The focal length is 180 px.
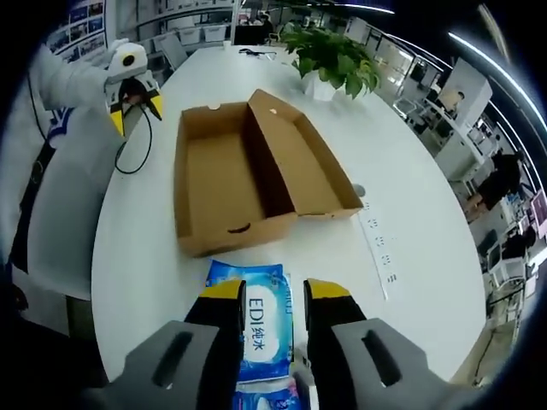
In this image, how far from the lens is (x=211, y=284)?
206 millimetres

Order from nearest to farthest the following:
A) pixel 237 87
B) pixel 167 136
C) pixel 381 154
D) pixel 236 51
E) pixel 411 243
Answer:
pixel 411 243
pixel 167 136
pixel 381 154
pixel 237 87
pixel 236 51

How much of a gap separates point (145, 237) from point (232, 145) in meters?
0.273

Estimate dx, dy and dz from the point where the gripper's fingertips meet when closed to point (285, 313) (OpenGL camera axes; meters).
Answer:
(0.004, -0.091, -0.076)

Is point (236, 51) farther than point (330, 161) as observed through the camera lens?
Yes

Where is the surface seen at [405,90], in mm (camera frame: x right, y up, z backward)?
(2155, 1828, -1939)

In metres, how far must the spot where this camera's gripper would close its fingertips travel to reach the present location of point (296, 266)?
0.160

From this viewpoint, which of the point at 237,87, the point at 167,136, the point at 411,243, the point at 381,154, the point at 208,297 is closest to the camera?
the point at 208,297

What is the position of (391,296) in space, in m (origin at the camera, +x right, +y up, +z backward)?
(0.226, -0.184, -0.259)

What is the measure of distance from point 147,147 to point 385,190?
630 millimetres

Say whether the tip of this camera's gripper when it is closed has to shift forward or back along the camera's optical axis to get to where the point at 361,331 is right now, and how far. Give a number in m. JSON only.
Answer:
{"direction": "back", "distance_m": 0.077}

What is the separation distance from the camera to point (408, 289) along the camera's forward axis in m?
0.268

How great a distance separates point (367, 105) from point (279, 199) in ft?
2.495

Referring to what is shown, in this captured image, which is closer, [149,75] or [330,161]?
[149,75]

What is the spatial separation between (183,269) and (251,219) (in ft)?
0.474

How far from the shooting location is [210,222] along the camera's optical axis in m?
0.292

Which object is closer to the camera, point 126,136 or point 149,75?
point 149,75

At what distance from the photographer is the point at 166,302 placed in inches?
8.32

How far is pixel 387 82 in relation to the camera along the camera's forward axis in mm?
3223

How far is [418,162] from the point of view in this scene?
20.44 inches

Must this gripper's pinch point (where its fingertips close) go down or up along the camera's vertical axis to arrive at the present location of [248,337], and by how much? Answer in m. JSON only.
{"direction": "down", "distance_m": 0.118}

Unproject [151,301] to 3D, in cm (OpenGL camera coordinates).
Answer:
(-19.7, -16.1, -20.5)

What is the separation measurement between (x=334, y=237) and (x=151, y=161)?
1.424ft

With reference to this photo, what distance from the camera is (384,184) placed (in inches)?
16.23

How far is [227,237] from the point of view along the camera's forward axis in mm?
217

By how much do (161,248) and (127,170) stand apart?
237 mm

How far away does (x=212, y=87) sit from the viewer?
0.573 metres
